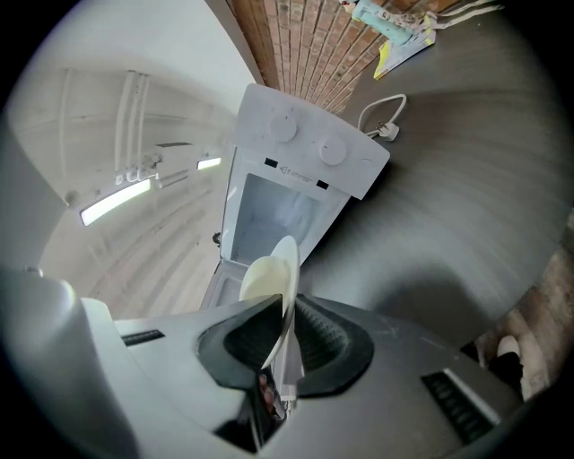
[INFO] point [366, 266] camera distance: 18.8cm
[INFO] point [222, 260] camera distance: 38.9cm
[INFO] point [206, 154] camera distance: 312.9cm
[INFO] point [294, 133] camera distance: 16.1cm
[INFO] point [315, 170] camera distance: 20.3cm
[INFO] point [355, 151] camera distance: 17.6cm
